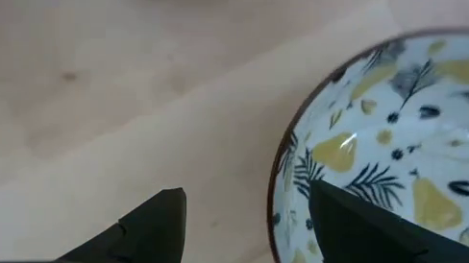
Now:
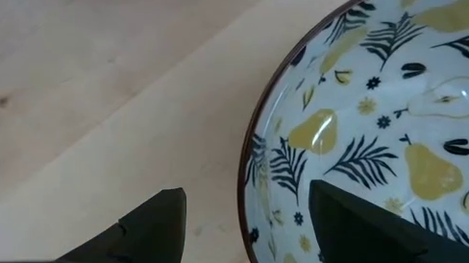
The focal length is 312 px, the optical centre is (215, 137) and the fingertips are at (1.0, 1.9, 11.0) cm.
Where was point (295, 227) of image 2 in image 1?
[306, 231]
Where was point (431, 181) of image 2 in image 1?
[433, 215]
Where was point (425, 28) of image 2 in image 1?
[444, 76]
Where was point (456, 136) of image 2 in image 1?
[461, 178]
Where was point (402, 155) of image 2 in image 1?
[409, 187]
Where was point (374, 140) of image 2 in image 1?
[386, 169]
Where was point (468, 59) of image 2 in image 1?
out of view
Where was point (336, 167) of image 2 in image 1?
[350, 187]
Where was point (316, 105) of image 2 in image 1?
[341, 127]
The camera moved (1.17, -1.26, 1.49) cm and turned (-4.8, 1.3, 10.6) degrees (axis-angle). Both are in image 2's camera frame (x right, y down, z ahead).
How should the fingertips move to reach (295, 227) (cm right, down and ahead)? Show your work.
Same point in image 1: (306, 231)
Lens distortion: small
Corrected for the turn = (306, 231) rotated by (4.8, -1.3, -10.6) degrees = (310, 186)
Disparity in y = 186 - 227 = -41 px
Pixels from centre = 186 - 137 = 49 px
Depth = (focal length * move down - pixels from centre * move ahead) / disparity = (312 * (-1.26) - 49 * 1.49) / (-41) = (-393.12 - 73.01) / (-41) = -466.13 / (-41) = 11.4 cm
Right of the camera = (x - centre x) * depth / focal length = (295 - 215) * 11.4 / 312 = 2.9 cm
Down from the camera = (y - centre y) * depth / focal length = (227 - 137) * 11.4 / 312 = 3.3 cm
Offset = (right, down, depth) - fingertips = (2.9, 3.3, 11.4) - (1.0, 1.9, 11.0) = (1.9, 1.4, 0.4) cm
Between the fingers? maybe
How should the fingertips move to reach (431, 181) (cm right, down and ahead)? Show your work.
Same point in image 1: (433, 215)
Lens distortion: small
Corrected for the turn = (433, 215) rotated by (4.8, -1.3, -10.6) degrees = (428, 148)
Disparity in y = 148 - 181 = -33 px
Pixels from centre = 148 - 137 = 11 px
Depth = (focal length * move down - pixels from centre * move ahead) / disparity = (312 * (-1.26) - 11 * 1.49) / (-33) = (-393.12 - 16.39) / (-33) = -409.51 / (-33) = 12.4 cm
Right of the camera = (x - centre x) * depth / focal length = (431 - 215) * 12.4 / 312 = 8.6 cm
Down from the camera = (y - centre y) * depth / focal length = (181 - 137) * 12.4 / 312 = 1.7 cm
Offset = (right, down, depth) - fingertips = (8.6, 1.7, 12.4) - (1.0, 1.9, 11.0) = (7.6, -0.2, 1.4) cm
Between the fingers? no
